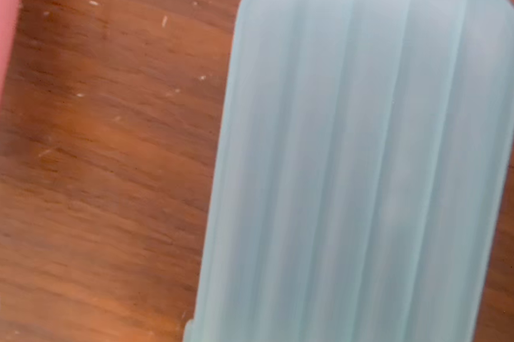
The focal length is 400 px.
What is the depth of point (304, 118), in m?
0.113
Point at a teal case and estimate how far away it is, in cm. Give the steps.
Position in the image: (379, 64)
Opposite edges: (205, 241), (482, 286)
Span in pixels = sqrt((482 - 205)^2 + (286 - 241)^2) = 281 px
Physical span: about 8.3 cm
Depth = focal length * physical span / span in pixels = 400 * 8.3 / 281 = 11.8 cm
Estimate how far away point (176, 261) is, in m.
0.127
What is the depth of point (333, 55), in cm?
11.2
